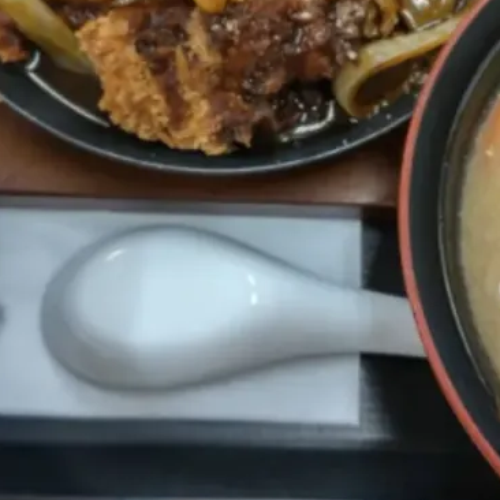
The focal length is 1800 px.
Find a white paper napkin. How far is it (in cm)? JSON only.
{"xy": [52, 391], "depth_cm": 51.6}
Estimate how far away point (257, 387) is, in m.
0.516
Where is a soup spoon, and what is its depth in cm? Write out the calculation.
Pixel: (204, 312)
Edge pixels: (43, 306), (411, 320)
Apparent span = sqrt((411 - 43)**2 + (320 - 306)**2) = 368 px
Physical span ~ 10.5 cm
Distance = focal length * physical span / apparent span = 1800 * 10.5 / 368 = 51.4 cm
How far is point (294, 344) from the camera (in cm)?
50.8
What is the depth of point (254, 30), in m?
0.530
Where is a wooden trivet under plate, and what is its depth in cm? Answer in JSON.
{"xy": [105, 179], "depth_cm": 53.6}
